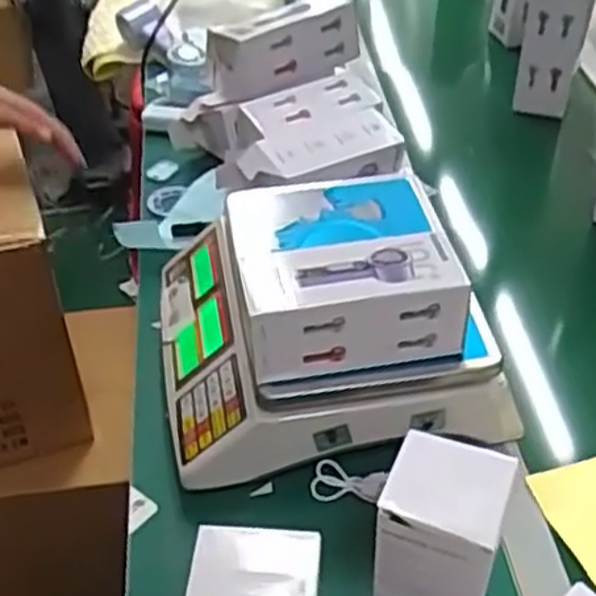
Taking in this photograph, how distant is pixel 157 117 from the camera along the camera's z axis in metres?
1.14

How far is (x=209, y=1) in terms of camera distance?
1.32 m

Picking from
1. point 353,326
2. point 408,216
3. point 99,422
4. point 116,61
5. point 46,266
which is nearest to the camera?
point 353,326

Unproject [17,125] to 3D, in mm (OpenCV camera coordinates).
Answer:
(-343, -208, 1051)

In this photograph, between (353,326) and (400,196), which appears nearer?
(353,326)

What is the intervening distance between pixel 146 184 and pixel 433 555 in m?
0.68

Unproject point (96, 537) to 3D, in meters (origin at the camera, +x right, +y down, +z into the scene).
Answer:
(-0.289, 0.345, 1.183)

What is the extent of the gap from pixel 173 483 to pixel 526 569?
30.0cm

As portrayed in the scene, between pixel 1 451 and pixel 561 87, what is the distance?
2.981 ft

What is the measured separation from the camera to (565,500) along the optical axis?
688 millimetres

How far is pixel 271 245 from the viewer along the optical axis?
78.0cm

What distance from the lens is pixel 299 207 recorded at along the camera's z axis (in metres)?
0.81

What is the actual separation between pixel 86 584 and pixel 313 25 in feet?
2.83

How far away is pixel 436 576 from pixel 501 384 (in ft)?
0.65

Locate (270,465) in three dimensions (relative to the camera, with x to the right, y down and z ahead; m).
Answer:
(-0.022, 0.136, 0.672)

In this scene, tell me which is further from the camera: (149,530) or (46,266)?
(46,266)

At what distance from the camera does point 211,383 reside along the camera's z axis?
0.70m

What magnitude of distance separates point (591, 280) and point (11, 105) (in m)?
0.75

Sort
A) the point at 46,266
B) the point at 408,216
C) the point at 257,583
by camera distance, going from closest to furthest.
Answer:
the point at 257,583
the point at 408,216
the point at 46,266

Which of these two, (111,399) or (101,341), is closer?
(111,399)

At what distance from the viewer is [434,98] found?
1559mm

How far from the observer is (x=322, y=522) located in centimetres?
68.2

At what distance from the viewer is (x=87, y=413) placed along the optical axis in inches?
46.05
